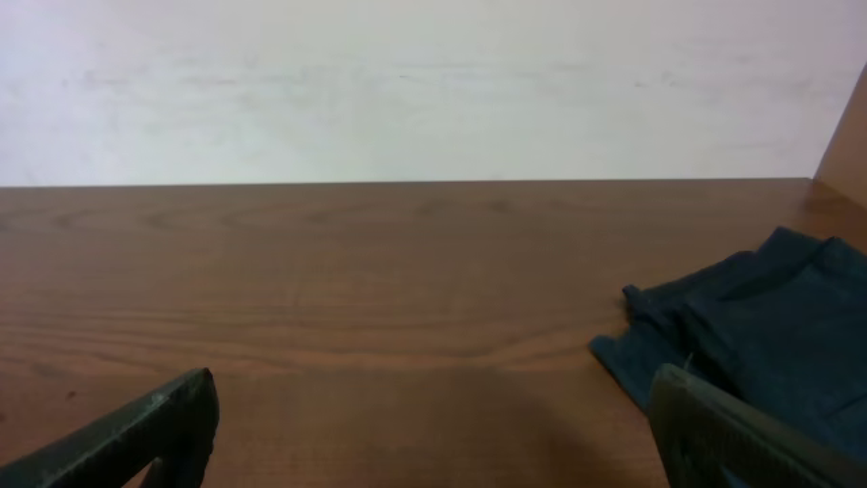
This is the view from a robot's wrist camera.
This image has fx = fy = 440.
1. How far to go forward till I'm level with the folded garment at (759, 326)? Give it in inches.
About 7.9 inches
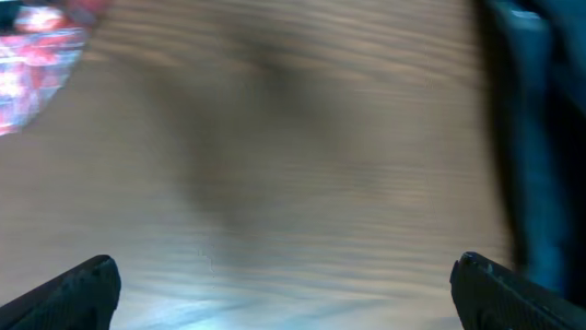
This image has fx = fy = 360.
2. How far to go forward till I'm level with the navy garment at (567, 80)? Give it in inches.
About 10.2 inches
